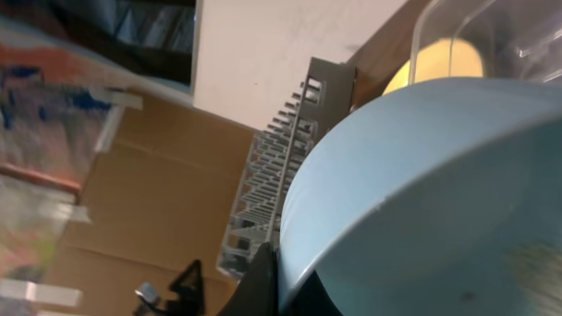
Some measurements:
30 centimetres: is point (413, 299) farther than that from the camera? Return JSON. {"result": false}
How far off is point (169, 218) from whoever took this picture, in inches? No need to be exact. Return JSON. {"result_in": 43}
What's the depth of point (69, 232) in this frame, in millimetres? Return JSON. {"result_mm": 992}
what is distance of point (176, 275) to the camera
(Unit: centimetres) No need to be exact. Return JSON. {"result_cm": 106}
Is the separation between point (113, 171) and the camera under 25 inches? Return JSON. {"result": false}
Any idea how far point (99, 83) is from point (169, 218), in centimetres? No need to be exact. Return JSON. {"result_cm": 57}
